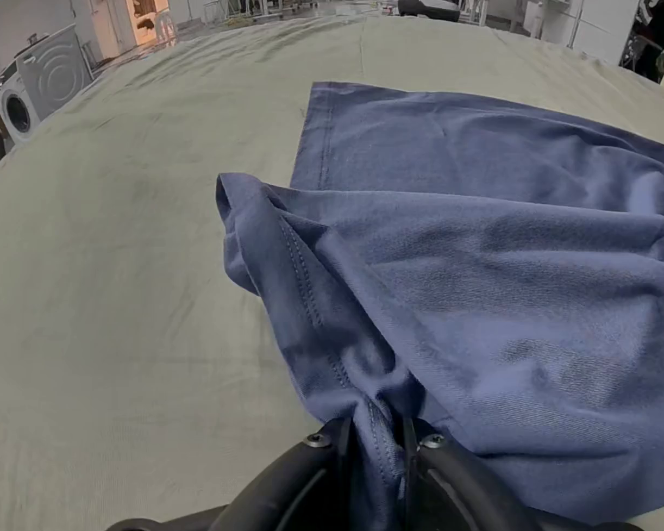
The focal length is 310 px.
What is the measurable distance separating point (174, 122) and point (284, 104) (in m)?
0.109

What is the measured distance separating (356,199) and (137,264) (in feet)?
0.390

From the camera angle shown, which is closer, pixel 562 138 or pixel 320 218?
pixel 320 218

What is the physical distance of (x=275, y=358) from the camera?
10.8 cm

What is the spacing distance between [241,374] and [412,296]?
72mm

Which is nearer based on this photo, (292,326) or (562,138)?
(292,326)

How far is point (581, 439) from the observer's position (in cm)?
7.1

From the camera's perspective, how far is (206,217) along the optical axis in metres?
0.160

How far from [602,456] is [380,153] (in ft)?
0.629

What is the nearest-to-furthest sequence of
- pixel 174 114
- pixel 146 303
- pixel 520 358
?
pixel 520 358, pixel 146 303, pixel 174 114

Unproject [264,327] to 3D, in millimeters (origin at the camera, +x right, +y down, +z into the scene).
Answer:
(-26, 23, 116)

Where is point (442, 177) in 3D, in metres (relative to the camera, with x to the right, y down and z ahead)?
(0.061, -0.051, 0.164)

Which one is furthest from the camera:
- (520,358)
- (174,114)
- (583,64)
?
(583,64)

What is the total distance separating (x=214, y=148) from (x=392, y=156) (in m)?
0.125

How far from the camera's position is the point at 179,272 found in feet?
0.456

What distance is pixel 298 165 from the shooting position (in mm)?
180

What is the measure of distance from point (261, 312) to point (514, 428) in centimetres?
10.3

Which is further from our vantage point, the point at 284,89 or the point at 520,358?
the point at 284,89

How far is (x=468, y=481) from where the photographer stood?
57 millimetres

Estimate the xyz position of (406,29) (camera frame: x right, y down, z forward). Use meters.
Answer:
(0.124, -0.462, 0.476)

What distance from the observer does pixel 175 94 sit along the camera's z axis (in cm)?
31.4

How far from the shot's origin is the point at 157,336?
119 millimetres

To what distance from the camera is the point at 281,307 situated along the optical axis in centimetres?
11.0
